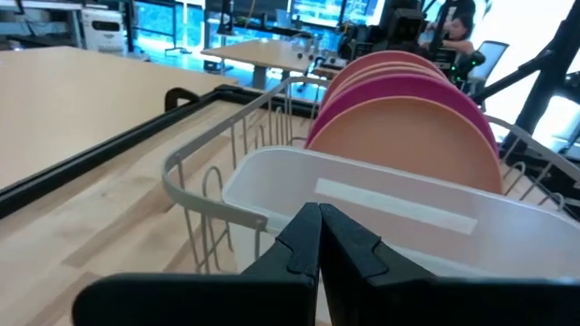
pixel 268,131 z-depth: 54 centimeters
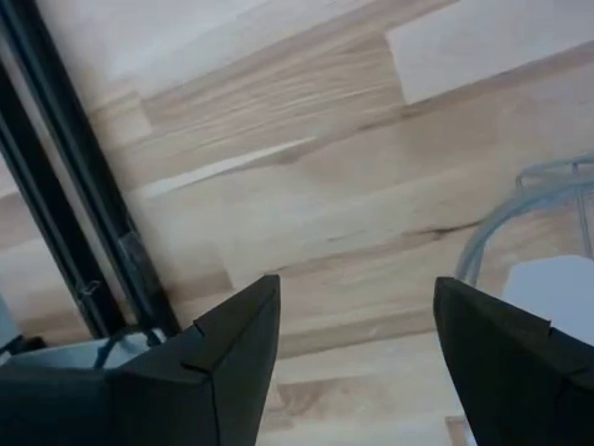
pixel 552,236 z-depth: 23 centimeters
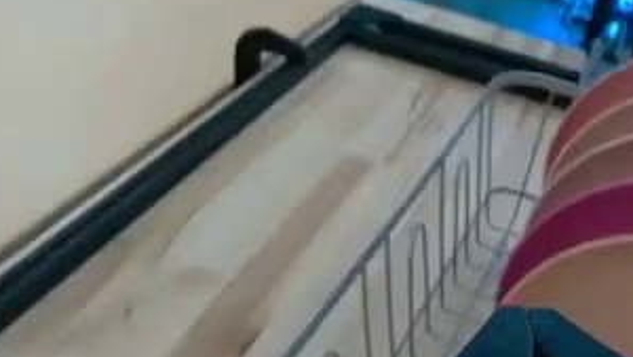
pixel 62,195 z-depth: 60 centimeters
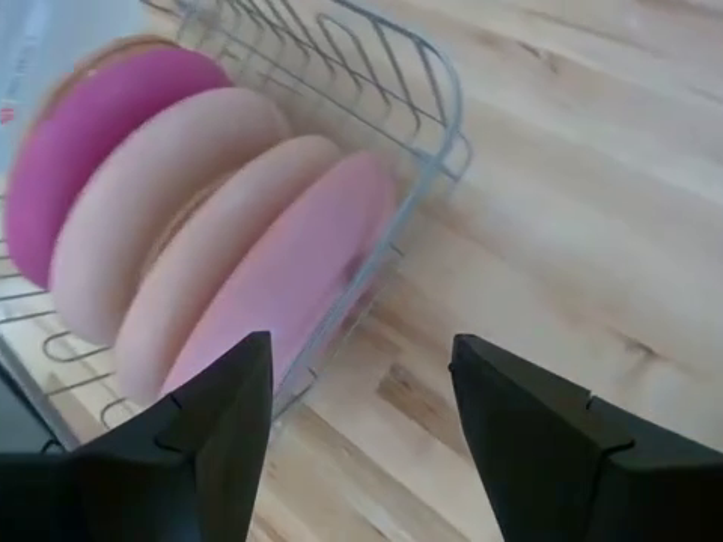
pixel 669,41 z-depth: 30 centimeters
